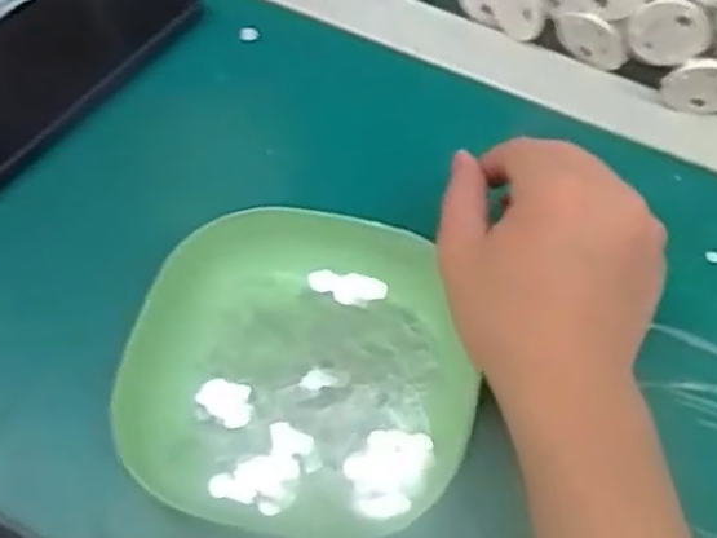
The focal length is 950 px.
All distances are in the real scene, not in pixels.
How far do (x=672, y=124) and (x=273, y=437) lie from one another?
262 millimetres

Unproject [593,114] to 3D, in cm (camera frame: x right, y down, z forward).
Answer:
(12.4, -8.1, 49.5)

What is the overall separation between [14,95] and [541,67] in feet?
0.899

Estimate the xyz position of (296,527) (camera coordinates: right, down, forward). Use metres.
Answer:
(-0.025, 0.105, 0.393)

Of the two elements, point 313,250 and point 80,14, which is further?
point 80,14

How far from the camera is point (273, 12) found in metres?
0.524

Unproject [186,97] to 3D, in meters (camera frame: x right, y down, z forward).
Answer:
(-0.089, -0.089, 0.499)

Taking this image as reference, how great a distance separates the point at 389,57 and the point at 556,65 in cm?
9.1

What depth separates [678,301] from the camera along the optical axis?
43.9 cm

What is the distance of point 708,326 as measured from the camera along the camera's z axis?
17.08 inches

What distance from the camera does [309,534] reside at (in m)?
0.392

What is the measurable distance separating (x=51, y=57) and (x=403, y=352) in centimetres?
24.2

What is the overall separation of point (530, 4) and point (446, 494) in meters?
0.260

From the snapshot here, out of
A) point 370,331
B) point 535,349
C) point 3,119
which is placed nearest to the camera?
point 535,349

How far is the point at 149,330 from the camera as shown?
15.75 inches

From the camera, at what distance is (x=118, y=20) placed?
0.503 meters

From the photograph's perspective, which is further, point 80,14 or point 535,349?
point 80,14

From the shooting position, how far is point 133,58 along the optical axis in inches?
19.49

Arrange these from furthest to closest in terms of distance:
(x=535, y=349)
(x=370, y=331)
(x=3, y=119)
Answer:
1. (x=3, y=119)
2. (x=370, y=331)
3. (x=535, y=349)

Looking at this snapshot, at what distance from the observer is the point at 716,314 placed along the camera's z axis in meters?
0.437

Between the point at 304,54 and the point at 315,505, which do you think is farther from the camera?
the point at 304,54

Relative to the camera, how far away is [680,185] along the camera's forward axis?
47.2 centimetres

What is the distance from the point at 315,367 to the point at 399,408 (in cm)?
4.1
